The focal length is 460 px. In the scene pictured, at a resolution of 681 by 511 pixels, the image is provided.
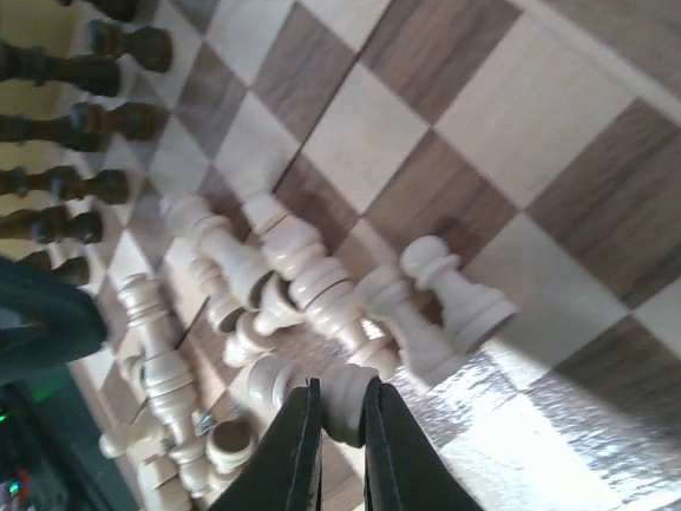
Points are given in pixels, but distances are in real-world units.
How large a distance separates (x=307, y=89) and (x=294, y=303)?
62mm

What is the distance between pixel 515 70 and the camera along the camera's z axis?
9.9 centimetres

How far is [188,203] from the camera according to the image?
15.3cm

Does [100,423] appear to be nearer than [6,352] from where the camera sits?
No

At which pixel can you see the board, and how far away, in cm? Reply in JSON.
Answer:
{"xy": [523, 117], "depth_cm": 10.0}

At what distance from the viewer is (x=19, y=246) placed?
0.866 feet

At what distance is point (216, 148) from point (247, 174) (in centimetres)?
1.8

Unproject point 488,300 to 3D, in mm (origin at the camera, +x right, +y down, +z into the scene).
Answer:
(32, 10, 101)

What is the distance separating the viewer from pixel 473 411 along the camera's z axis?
0.386 feet

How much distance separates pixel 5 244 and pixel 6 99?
86 mm

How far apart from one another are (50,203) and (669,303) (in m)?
0.27

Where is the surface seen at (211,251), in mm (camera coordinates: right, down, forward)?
(-41, -1, 147)

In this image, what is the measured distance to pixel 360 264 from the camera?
0.13m

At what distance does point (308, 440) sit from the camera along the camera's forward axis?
0.07 m

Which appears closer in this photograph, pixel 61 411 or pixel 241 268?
pixel 241 268

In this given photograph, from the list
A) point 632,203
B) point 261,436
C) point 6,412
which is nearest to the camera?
point 632,203

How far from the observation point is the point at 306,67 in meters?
0.13

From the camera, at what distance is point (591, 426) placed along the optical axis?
0.10 meters
